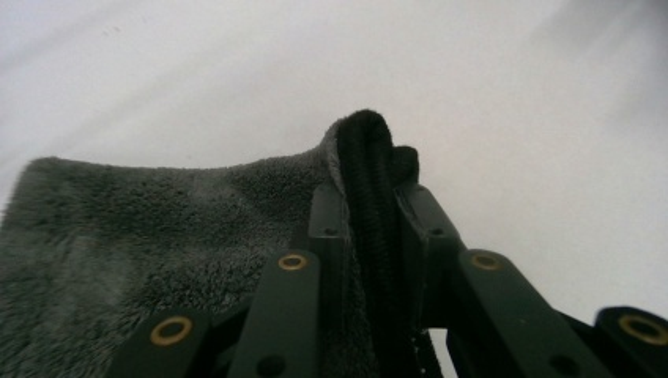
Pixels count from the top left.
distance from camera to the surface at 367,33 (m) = 0.20
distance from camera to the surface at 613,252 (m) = 0.15
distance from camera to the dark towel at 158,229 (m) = 0.10
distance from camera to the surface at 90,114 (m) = 0.16
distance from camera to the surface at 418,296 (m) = 0.07
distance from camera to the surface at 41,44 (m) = 0.18
